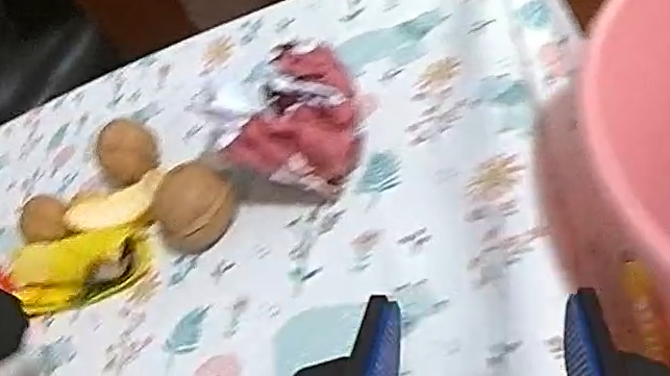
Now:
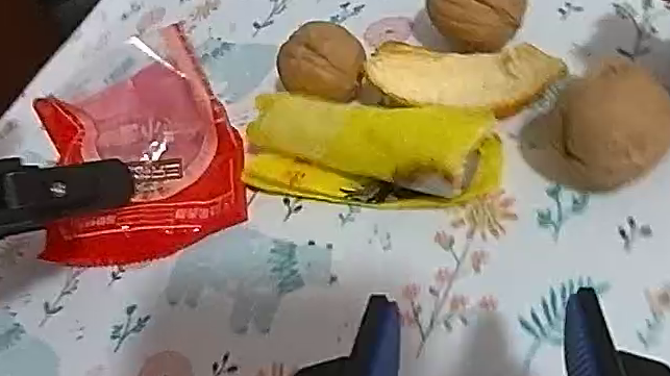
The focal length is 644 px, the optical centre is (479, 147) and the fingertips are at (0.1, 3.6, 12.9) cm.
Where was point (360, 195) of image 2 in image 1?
[77, 297]
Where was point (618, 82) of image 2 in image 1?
[175, 179]
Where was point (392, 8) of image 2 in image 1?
[91, 170]
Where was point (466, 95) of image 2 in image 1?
[122, 215]
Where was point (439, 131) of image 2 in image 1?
[101, 242]
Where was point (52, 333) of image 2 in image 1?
out of view
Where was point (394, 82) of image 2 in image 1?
[83, 221]
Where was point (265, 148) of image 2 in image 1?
[21, 287]
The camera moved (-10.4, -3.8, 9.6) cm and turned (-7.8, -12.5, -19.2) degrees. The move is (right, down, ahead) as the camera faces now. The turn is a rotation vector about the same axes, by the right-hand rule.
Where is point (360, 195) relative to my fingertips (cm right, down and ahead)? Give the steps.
Same point in image 1: (77, 297)
Lens distortion: too large to triangulate
Depth by eye ≈ 21.5 cm
Right of the camera = (x - centre x) · depth / focal length = (360 - 479) · 21.5 / 644 = -4.0 cm
Down from the camera = (y - centre y) · depth / focal length = (195 - 147) · 21.5 / 644 = 1.6 cm
Offset = (right, down, depth) - fingertips = (-4.0, 1.6, 21.5) - (0.1, 3.6, 12.9) = (-4.1, -2.0, 8.6) cm
Between the fingers? no
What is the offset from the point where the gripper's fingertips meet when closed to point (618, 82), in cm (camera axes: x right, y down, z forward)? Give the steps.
Same point in image 1: (175, 179)
Lens distortion: too large to triangulate
Depth by eye ≈ 18.2 cm
Right of the camera = (x - centre x) · depth / focal length = (618 - 479) · 18.2 / 644 = 3.9 cm
Down from the camera = (y - centre y) · depth / focal length = (82 - 147) · 18.2 / 644 = -1.8 cm
Offset = (right, down, depth) - fingertips = (3.9, -1.8, 18.2) - (0.1, 3.6, 12.9) = (3.8, -5.4, 5.3) cm
Between the fingers? no
